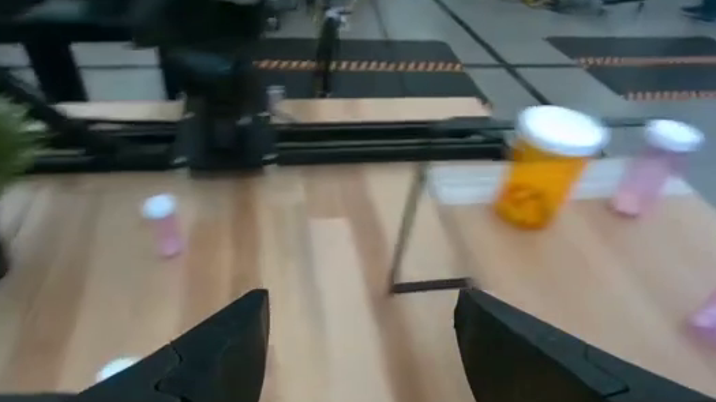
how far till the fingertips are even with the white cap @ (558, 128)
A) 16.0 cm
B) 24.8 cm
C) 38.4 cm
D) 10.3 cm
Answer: A)
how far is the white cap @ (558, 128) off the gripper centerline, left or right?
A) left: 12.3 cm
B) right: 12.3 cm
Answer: B)
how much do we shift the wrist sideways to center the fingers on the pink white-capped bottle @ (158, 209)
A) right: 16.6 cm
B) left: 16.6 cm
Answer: B)
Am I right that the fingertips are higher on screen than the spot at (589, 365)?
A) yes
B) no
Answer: A)
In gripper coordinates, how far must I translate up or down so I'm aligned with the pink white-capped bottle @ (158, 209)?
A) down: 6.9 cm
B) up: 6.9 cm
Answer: A)
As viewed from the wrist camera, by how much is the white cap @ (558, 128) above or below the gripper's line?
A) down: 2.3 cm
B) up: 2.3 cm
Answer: B)
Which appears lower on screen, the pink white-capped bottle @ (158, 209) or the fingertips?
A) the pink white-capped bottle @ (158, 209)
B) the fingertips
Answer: B)
